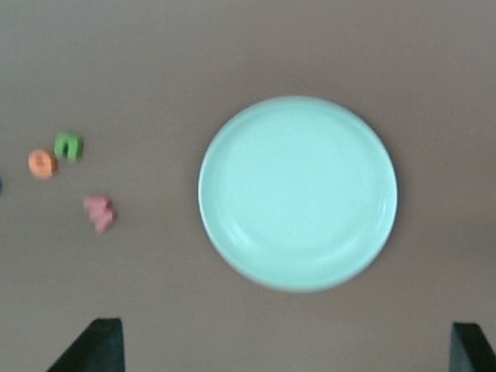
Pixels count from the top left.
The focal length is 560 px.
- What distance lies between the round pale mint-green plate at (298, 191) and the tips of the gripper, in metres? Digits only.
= 0.411
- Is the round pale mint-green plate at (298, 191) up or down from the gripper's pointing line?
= down
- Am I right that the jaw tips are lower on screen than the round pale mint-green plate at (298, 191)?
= yes
